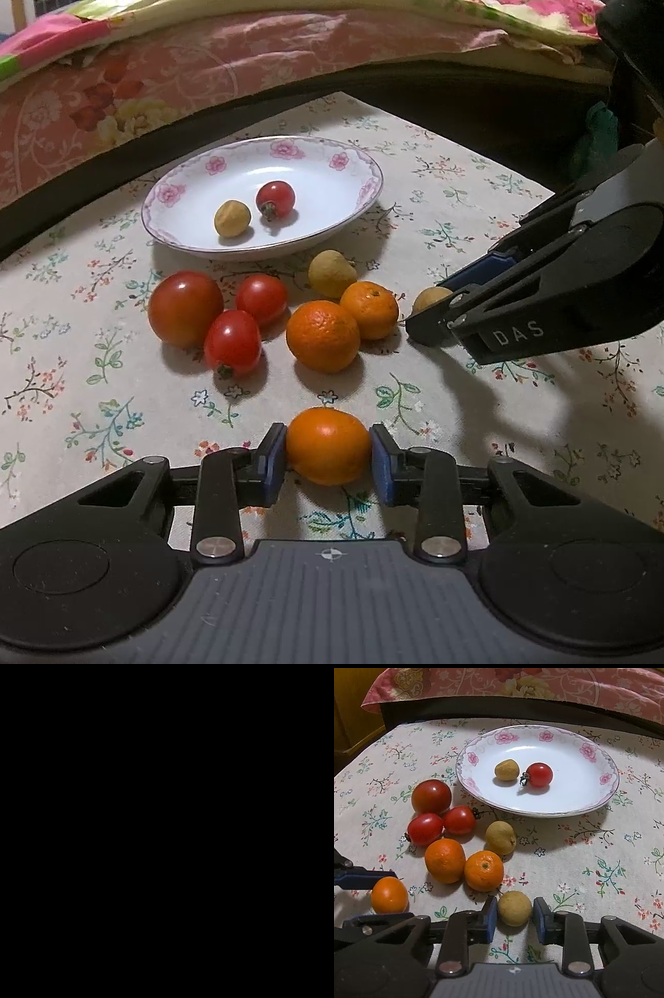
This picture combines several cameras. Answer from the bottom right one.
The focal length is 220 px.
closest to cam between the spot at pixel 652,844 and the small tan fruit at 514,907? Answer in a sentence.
Looking at the spot at pixel 652,844 and the small tan fruit at 514,907, the camera sits closer to the small tan fruit at 514,907.
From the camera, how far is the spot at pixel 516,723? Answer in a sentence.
The spot at pixel 516,723 sits 35.6 cm from the camera.
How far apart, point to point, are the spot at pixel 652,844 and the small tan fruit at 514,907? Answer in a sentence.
The distance from the spot at pixel 652,844 to the small tan fruit at 514,907 is 16.8 cm.
